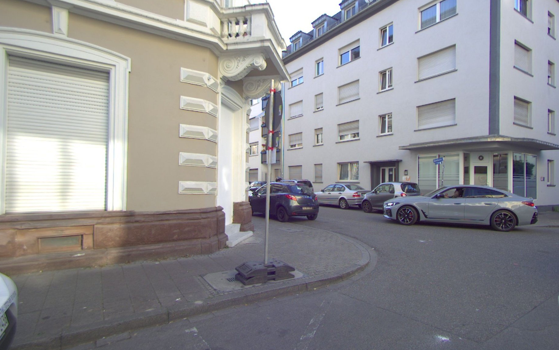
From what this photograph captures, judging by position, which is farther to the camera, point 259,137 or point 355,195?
point 259,137

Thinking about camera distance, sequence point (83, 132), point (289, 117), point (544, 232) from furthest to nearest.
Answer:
point (289, 117) → point (544, 232) → point (83, 132)

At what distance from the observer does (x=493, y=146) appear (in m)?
14.7

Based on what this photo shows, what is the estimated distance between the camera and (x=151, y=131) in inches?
222

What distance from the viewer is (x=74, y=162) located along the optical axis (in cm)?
527

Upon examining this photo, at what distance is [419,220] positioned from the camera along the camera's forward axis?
1119 cm

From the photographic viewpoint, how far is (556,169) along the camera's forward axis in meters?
18.3

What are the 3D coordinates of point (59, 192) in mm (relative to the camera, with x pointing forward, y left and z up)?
(5132, 3744, -285)

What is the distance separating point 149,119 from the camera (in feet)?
18.5

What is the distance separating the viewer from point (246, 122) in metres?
8.79

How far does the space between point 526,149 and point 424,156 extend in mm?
5137

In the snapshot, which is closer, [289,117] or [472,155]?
[472,155]

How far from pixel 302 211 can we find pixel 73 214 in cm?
757

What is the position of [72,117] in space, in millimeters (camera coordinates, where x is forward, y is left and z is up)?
(5242, 3589, 949)

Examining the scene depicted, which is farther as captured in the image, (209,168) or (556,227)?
(556,227)

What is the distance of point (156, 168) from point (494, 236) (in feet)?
28.4

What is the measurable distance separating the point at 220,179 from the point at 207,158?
54.3 inches

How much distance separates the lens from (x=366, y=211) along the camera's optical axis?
1454 cm

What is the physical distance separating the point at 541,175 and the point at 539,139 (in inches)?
78.8

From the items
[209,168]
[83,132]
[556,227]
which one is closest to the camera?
[83,132]

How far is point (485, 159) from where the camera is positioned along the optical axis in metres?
15.4

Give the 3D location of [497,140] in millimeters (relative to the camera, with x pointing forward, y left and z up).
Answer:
(13971, -10194, 1557)

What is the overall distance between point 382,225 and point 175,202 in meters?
7.18
